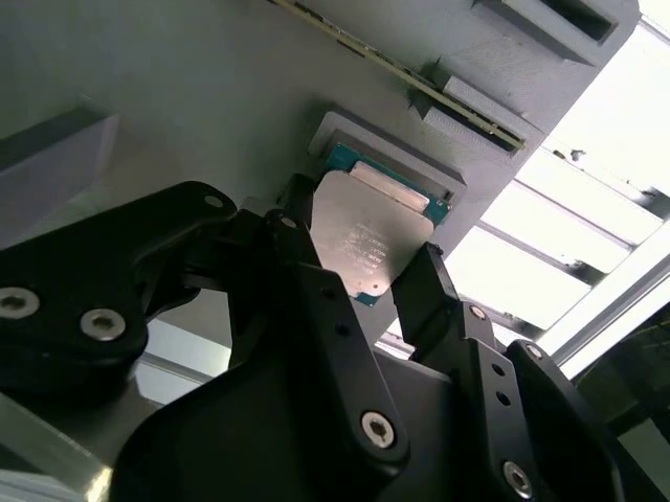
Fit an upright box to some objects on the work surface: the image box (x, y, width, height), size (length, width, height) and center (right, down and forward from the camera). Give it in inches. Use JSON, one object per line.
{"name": "gray plastic block", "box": [415, 67, 129, 98], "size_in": [2.0, 0.6, 1.2], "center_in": [1.9, -1.7, 5.4]}

